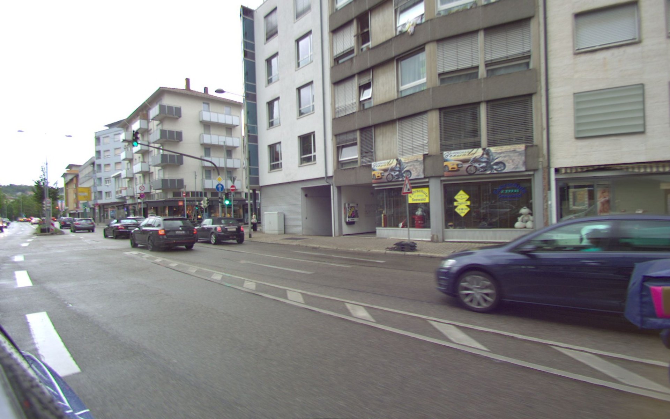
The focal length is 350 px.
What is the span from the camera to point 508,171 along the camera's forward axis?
13765mm

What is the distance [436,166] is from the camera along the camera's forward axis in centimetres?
1487

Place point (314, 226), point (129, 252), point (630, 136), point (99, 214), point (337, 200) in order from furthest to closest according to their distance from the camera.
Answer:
point (99, 214) > point (314, 226) > point (337, 200) > point (129, 252) > point (630, 136)

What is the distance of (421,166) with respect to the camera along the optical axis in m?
15.3

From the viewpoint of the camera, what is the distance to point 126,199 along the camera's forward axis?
5723 centimetres

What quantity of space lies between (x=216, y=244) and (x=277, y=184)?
797 centimetres

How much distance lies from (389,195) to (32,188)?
43.9 meters

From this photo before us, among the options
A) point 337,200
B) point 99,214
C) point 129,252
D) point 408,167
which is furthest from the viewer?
point 99,214

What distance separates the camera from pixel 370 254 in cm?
1339

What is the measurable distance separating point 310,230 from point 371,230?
4062mm

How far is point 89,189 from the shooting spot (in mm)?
77185

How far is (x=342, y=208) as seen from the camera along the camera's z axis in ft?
65.6

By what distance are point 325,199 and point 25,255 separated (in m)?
15.6

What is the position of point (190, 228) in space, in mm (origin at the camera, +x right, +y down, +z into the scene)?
(-5766, 810, 14352)

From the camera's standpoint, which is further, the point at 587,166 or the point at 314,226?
the point at 314,226

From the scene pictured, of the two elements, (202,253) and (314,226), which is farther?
(314,226)

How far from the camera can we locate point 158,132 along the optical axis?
4026 cm

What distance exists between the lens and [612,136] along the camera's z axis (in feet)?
40.0

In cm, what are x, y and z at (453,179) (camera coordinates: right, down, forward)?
(529, -120, 1490)

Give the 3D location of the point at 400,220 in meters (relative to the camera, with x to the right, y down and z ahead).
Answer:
(4.05, 0.67, 20.04)

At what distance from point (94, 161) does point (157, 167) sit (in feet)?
135

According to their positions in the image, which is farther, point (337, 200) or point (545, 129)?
point (337, 200)

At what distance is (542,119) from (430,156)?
4.31 metres
